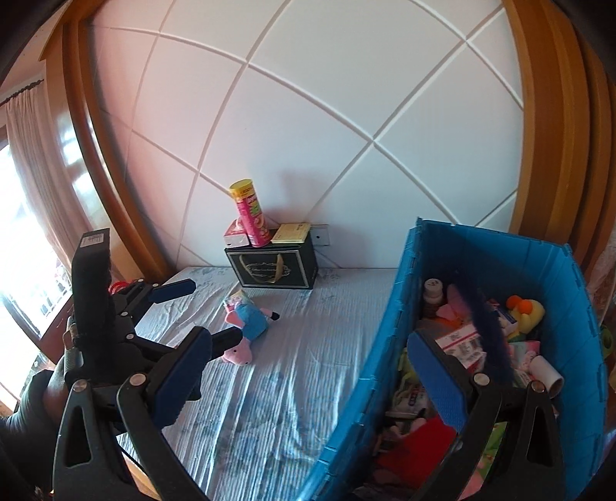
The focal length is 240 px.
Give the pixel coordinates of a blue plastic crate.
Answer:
(400, 308)

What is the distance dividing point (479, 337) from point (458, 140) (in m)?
0.494

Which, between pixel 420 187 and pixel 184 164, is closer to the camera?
pixel 420 187

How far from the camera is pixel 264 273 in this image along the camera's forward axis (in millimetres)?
796

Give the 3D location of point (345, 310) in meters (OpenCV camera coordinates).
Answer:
(0.115, 0.151, 0.704)

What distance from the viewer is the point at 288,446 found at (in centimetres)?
41.7

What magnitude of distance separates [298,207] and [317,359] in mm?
466

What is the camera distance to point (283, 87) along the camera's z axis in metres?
0.515

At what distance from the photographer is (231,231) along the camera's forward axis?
0.756m

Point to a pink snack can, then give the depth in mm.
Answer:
(250, 217), 673 mm

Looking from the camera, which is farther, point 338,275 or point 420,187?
point 338,275

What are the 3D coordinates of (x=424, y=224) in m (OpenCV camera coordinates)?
(0.252, -0.079, 0.461)

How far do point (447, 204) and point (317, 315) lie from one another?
522 mm

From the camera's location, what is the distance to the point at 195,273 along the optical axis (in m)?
1.036

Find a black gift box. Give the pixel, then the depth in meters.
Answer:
[275, 270], 0.777 meters

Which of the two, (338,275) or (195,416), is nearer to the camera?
(195,416)

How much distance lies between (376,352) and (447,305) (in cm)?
30.4

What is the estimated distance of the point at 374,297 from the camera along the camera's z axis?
719mm

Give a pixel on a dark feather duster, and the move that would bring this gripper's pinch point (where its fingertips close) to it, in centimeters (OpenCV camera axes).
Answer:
(489, 328), offset (33.4, 8.7, 20.0)

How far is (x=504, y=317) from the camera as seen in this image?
37.6cm

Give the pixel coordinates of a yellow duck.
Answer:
(526,308)

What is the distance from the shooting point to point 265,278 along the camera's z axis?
81.5 cm
